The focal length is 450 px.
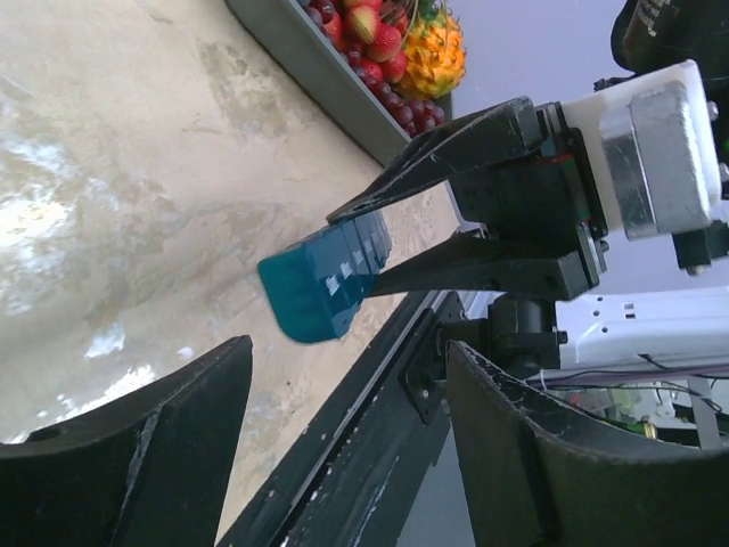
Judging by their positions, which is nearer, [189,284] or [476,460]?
[476,460]

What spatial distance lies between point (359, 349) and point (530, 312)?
0.183 meters

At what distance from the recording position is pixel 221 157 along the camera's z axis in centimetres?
33.0

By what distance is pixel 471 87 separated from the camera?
0.677 meters

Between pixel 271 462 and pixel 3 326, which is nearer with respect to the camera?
pixel 3 326

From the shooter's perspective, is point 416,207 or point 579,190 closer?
point 579,190

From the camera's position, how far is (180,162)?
0.981 ft

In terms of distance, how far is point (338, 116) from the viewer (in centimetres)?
45.5

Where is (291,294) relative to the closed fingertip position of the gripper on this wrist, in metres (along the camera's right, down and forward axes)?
(-0.022, -0.018, 0.020)

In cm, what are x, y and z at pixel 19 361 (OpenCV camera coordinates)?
(-16.4, 3.9, 20.4)

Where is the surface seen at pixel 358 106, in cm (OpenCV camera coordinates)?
(-1.3, -16.5, 42.9)

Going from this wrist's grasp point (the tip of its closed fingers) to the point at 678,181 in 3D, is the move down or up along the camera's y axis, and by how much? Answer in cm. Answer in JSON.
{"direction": "up", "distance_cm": 5.3}

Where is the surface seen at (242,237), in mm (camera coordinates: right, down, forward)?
(-97, -30, 332)

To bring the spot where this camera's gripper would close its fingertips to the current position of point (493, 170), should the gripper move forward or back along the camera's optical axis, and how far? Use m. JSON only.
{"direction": "forward", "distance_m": 0.075}

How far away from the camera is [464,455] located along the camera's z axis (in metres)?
0.120

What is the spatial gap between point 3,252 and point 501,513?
240mm

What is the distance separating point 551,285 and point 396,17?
0.407 metres

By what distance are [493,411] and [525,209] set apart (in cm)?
14.5

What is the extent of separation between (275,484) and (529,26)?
0.647 metres

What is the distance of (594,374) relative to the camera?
753mm

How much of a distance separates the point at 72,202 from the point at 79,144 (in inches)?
1.39

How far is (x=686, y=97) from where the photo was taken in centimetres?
13.1

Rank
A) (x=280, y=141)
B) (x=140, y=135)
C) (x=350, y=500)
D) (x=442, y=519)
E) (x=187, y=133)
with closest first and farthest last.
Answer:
(x=140, y=135) → (x=187, y=133) → (x=350, y=500) → (x=280, y=141) → (x=442, y=519)

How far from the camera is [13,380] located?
0.201m

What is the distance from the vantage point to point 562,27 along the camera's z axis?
1.962 feet

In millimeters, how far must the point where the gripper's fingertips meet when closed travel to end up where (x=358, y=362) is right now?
280

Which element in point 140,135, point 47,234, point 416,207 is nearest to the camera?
point 47,234
